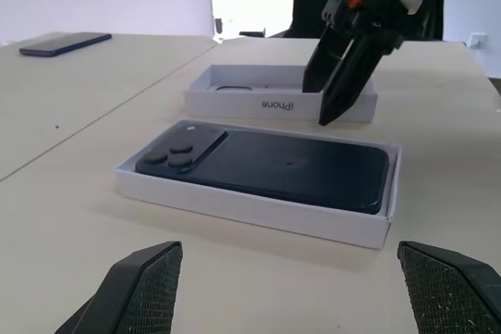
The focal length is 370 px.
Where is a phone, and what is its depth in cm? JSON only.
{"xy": [54, 47], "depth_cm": 62.6}
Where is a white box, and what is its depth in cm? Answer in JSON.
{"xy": [359, 228], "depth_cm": 19.4}
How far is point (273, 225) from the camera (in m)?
0.214
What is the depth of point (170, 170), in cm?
22.9
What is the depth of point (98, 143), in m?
0.322
